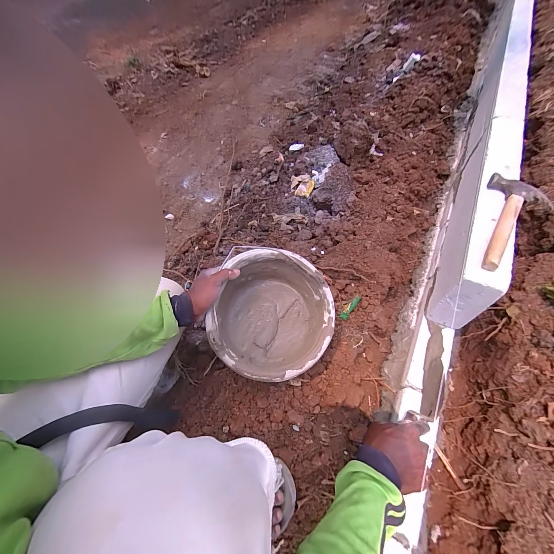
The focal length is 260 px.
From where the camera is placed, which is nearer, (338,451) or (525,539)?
(525,539)

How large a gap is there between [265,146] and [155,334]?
1261 mm

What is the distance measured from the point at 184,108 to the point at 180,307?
1.851 meters

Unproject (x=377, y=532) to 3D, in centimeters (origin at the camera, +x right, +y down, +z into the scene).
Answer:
(12.0, 30.6, 30.8)

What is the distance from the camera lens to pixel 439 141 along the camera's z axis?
3.644 ft

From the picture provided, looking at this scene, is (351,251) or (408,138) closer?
(351,251)

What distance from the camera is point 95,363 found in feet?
1.240

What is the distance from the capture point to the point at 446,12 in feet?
6.047

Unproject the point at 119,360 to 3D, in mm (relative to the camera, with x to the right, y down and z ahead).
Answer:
(-248, 133, 408)

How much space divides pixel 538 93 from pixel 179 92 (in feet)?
6.910

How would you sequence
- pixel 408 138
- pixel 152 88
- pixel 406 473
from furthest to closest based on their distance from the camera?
1. pixel 152 88
2. pixel 408 138
3. pixel 406 473

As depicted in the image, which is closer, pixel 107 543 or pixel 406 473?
pixel 107 543

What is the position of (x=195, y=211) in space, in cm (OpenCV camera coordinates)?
(-37.7, -30.3, 119.3)

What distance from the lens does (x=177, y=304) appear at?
1.454 ft

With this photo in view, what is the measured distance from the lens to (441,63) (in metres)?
1.353

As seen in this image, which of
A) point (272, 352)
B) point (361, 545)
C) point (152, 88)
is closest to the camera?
point (361, 545)

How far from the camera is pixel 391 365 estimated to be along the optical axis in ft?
2.155

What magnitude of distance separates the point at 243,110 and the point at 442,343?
171.6cm

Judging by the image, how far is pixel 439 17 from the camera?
6.018 ft

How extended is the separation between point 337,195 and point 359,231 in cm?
17.6

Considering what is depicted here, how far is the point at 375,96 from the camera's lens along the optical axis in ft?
4.500

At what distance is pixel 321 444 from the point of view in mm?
533

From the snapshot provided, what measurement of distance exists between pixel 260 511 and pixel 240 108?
1980 mm
